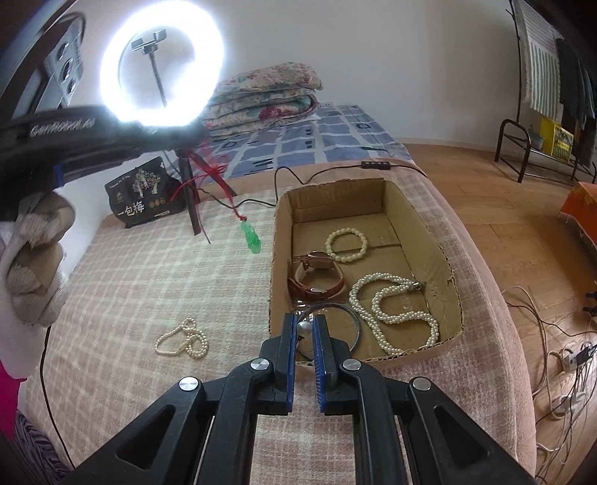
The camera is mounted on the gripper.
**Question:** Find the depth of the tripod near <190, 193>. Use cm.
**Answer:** 40.4 centimetres.

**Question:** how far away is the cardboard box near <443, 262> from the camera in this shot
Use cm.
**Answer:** 20.3 centimetres.

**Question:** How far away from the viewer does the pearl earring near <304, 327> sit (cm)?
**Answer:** 13.2 centimetres.

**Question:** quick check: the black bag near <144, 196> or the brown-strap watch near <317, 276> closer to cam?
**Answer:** The brown-strap watch.

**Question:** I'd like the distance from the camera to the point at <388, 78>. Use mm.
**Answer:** 1090 millimetres.

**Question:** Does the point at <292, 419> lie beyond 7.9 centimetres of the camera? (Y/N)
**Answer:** Y.

